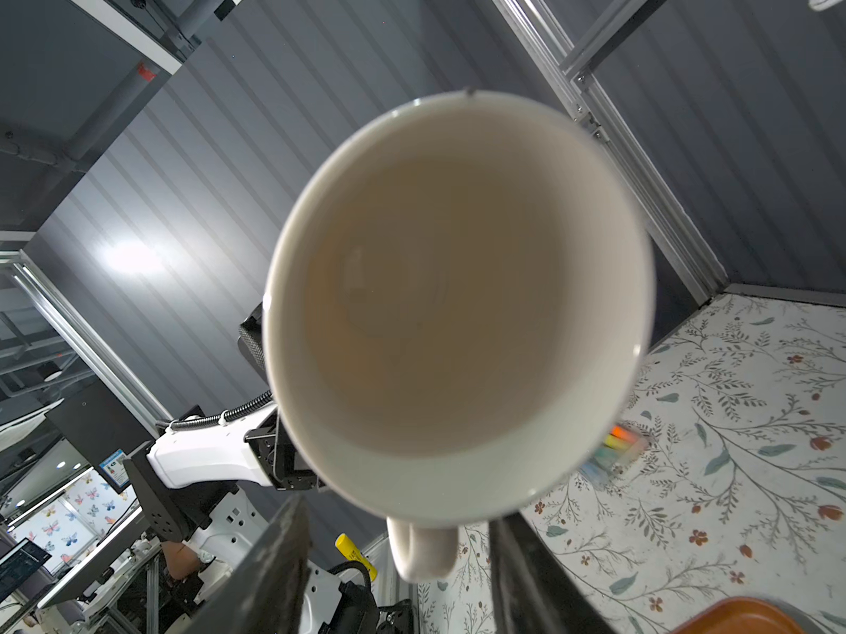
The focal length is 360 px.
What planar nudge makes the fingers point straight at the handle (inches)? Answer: right 0.3 inches, then down 0.1 inches
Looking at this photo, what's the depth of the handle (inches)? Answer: about 3.5 inches
